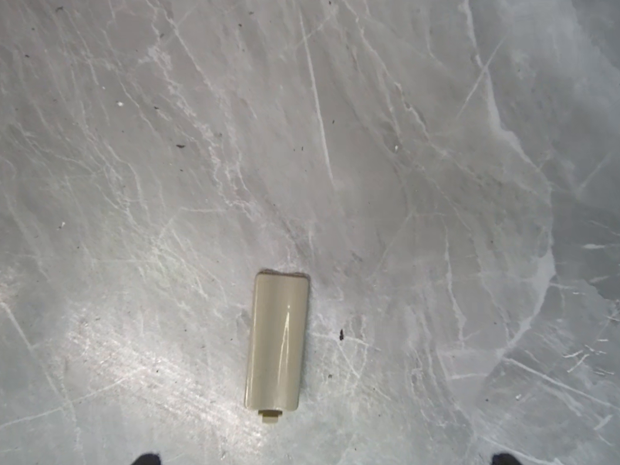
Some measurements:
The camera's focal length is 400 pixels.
Q: gripper aperture needed for the little beige battery cover (mm)?
A: 24 millimeters
Q: How long is the little beige battery cover in actual size (mm)?
A: 61 millimeters
Q: Please report the distance between the lens and the little beige battery cover. Answer in mm.
A: 175 millimeters
